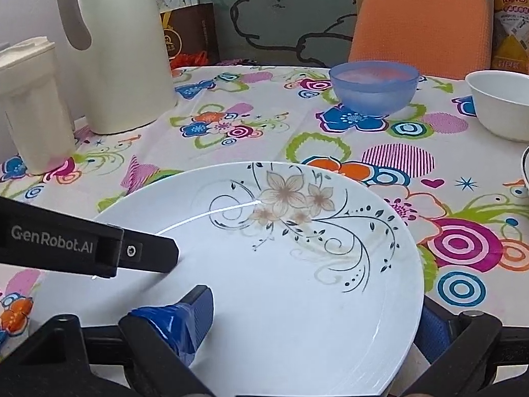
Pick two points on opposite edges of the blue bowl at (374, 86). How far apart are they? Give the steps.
Physical size ≈ 8.9 cm
Edge pixels: (332, 87), (416, 90)
Apparent size = √((416 - 332)² + (90 - 87)²) = 84 px
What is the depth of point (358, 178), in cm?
30.3
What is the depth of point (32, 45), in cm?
30.0
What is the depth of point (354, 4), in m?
1.406
